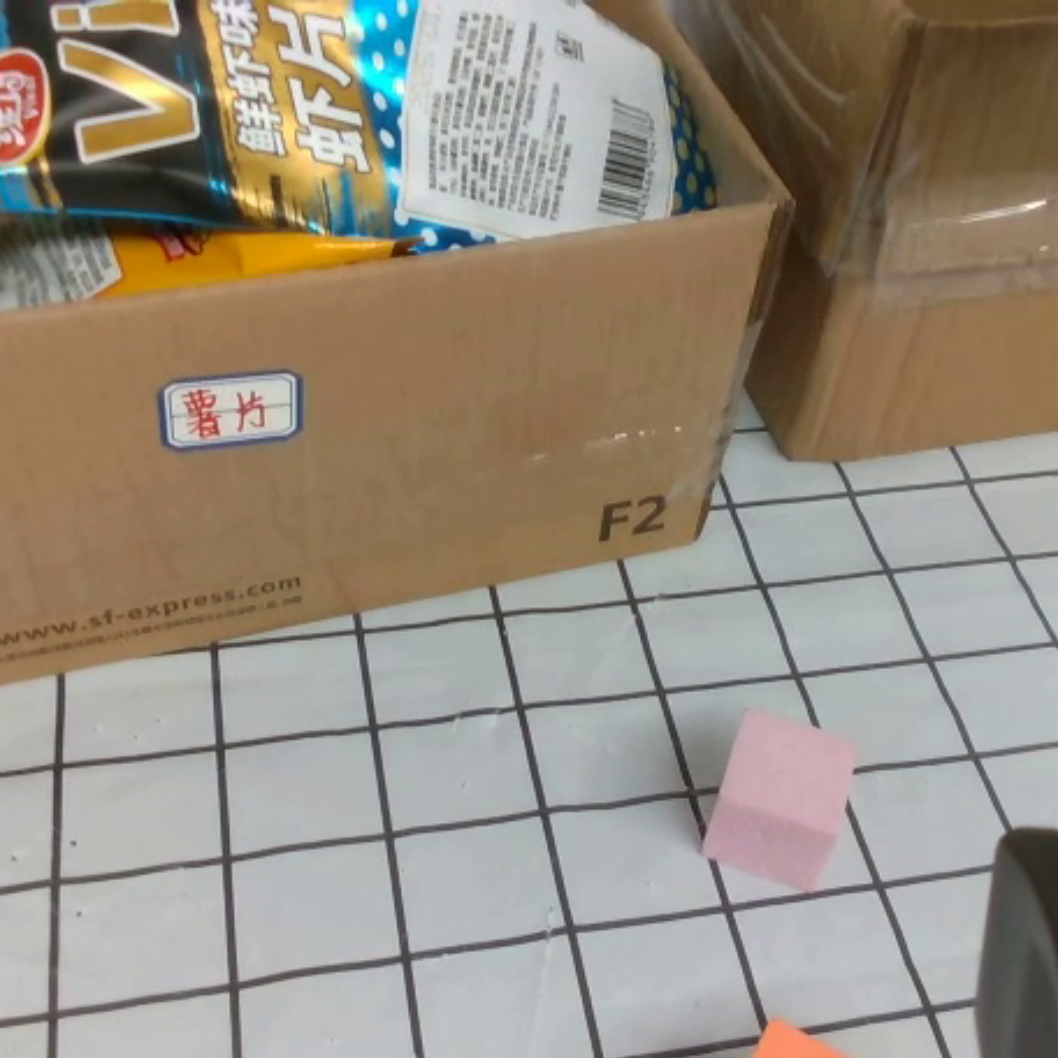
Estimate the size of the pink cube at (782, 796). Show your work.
True size ≈ 4.7 cm
Edges: (758, 876), (805, 725)
Size in pixels = √((805 − 758)² + (876 − 725)²) = 158 px
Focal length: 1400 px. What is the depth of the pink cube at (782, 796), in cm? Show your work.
Depth = focal length × true size ÷ size in pixels = 1400 × 4.7 ÷ 158 = 41.6 cm
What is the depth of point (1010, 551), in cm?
51.5
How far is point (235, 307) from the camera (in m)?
0.36
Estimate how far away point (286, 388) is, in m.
0.38
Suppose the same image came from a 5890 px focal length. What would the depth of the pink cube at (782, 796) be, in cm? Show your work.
Depth = focal length × true size ÷ size in pixels = 5890 × 4.7 ÷ 158 = 175.2 cm
